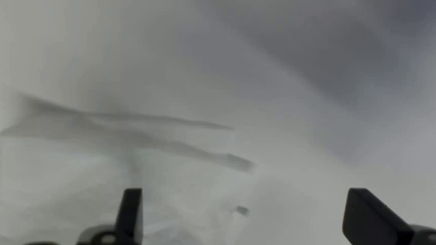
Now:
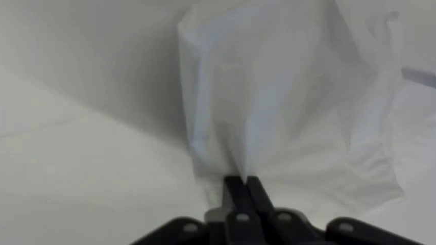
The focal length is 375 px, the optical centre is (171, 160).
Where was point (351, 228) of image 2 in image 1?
on the gripper
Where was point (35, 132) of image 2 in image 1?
out of view
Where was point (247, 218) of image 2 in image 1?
on the gripper
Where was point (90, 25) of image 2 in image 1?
out of view
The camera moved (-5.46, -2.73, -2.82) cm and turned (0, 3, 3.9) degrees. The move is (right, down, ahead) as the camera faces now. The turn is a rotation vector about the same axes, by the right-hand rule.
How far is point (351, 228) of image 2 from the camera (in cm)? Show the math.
Match in image 1: it moves with the camera, so can't triangulate
Depth by eye ≈ 11.8 cm
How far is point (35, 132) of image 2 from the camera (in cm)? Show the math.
Match in image 1: out of view, so can't triangulate
Depth by eye ≈ 15.4 cm
